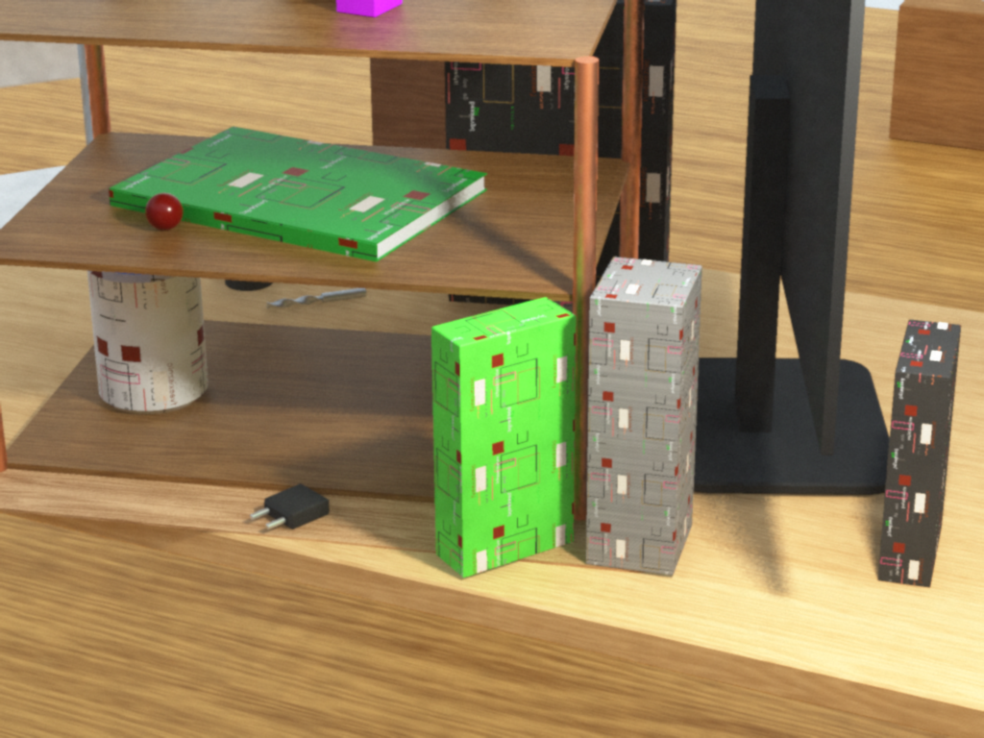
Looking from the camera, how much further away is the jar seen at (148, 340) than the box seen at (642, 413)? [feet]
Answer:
The gap is 0.8 feet.
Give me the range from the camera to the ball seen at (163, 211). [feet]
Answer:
The camera is 5.1 feet from the ball seen at (163, 211).
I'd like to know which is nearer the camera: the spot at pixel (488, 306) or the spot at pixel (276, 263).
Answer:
The spot at pixel (276, 263) is closer to the camera.
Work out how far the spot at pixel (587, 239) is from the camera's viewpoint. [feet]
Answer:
The camera is 4.7 feet from the spot at pixel (587, 239).
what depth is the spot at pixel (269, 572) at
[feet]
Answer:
Estimated at 5.0 feet.
